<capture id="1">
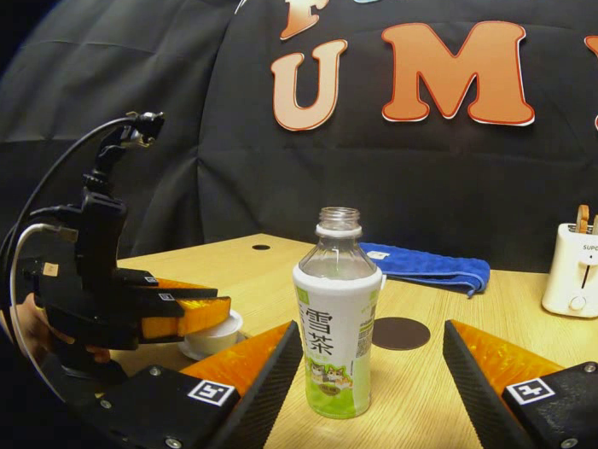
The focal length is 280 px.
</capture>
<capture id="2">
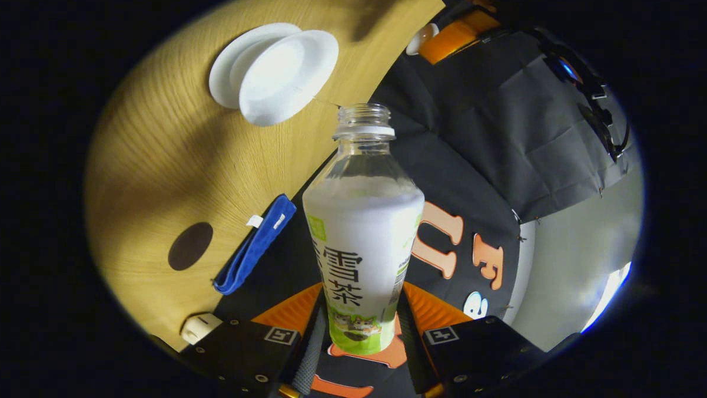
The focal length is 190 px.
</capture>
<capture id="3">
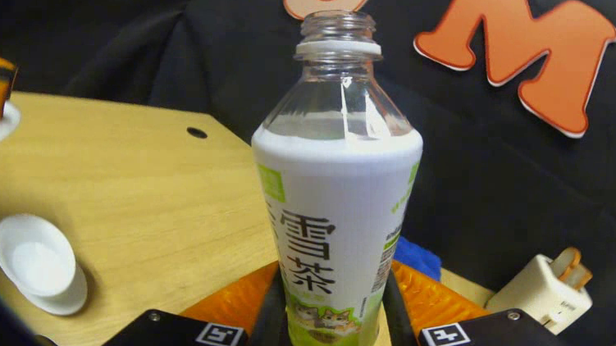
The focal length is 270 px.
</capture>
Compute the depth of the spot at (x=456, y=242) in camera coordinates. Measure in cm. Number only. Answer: 40.1
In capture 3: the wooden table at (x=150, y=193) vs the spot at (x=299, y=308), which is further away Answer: wooden table at (x=150, y=193)
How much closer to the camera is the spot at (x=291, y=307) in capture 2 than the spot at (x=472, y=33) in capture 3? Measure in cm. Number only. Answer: 22.1
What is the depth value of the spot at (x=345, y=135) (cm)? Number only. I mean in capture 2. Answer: 7.9
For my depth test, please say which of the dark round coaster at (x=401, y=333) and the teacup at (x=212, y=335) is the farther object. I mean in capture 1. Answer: dark round coaster
